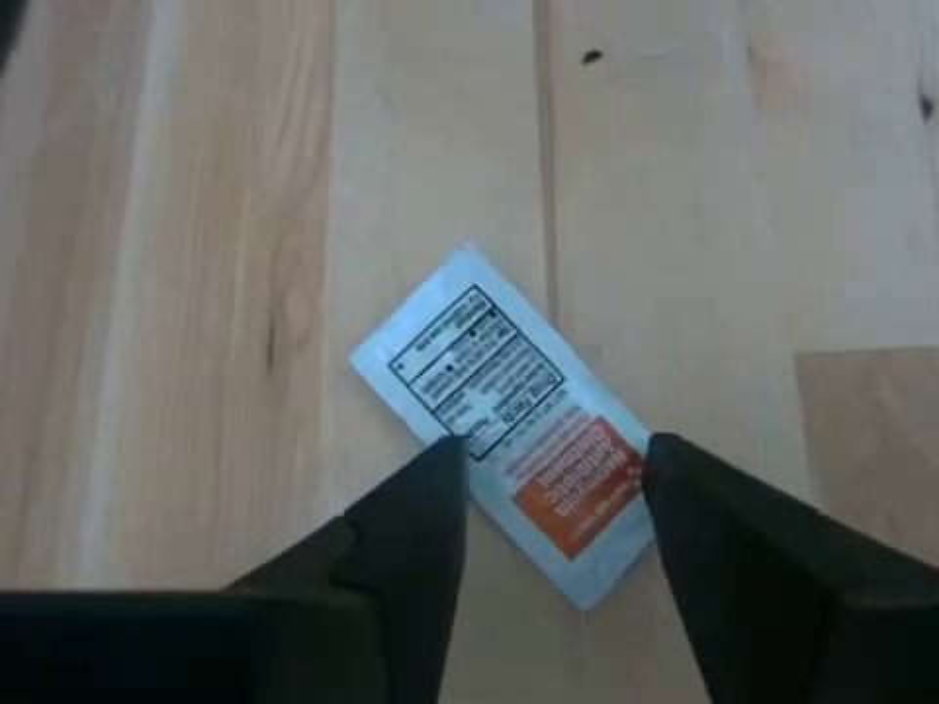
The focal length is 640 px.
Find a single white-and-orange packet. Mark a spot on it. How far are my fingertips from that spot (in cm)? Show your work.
Where the fingertips would meet: at (563, 468), depth ~ 11.0 cm
Single white-and-orange packet: at (519, 419), depth ~ 10.2 cm
Forward = object depth - fingertip depth = 10.2 - 11.0 = -0.8 cm
Right of the fingertips ~ -0.8 cm
Down from the fingertips ~ -0.9 cm
Total distance = sqrt(forward**2 + right**2 + down**2) = sqrt((-0.8)**2 + (-0.8)**2 + (-0.9)**2) = 1.4 cm
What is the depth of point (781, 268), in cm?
10.3
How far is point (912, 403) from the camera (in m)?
0.093
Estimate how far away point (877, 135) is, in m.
0.107
